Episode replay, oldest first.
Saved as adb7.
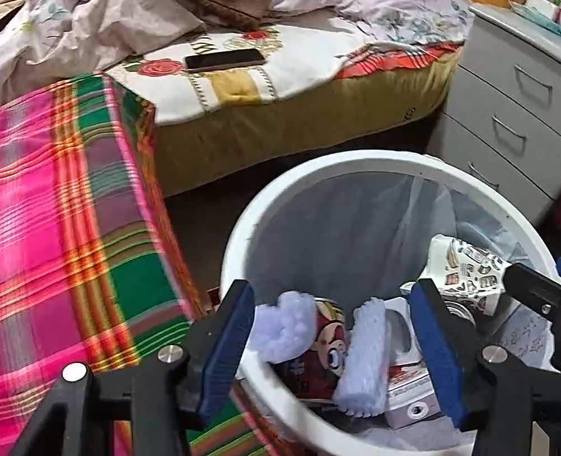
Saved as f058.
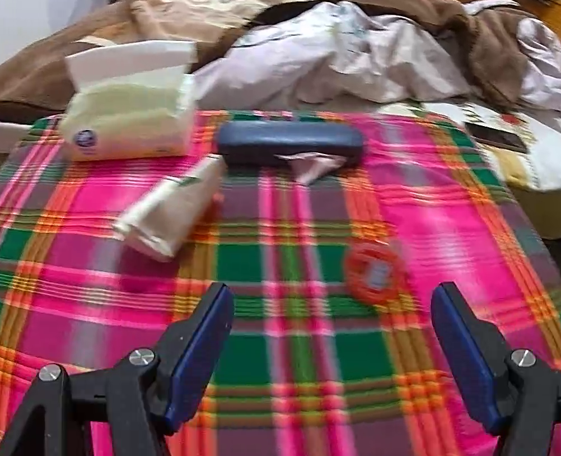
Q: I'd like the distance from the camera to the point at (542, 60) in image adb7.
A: about 0.484 metres
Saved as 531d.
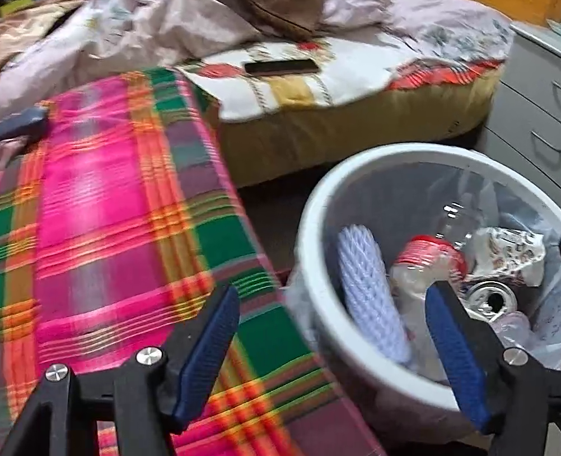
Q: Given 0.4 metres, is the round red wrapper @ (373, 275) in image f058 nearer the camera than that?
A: yep
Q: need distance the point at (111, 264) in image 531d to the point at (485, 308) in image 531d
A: about 0.287 metres
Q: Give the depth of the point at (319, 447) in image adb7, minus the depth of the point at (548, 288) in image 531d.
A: -0.100 metres
